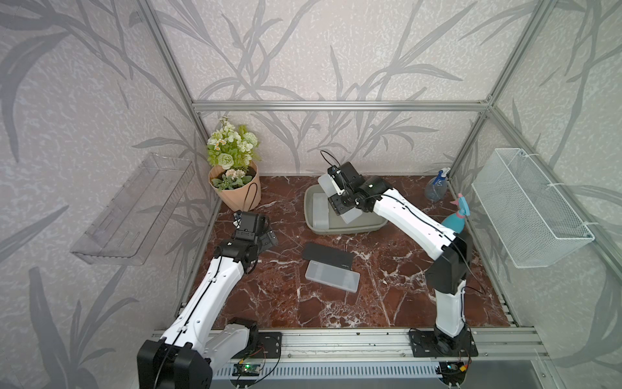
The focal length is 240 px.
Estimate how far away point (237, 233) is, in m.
0.612
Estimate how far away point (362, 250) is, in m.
0.968
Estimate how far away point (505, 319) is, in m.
0.805
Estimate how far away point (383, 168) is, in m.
1.255
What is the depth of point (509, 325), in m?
0.797
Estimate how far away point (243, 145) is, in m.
0.903
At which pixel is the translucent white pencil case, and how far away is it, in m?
(320, 210), 1.066 m
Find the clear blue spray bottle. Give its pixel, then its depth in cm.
(435, 190), 114.9 cm
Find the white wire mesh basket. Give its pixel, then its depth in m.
(527, 223), 0.788 m
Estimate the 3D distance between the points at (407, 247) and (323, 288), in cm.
37.9
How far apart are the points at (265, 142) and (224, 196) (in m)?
0.319
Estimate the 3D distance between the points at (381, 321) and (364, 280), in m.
0.146
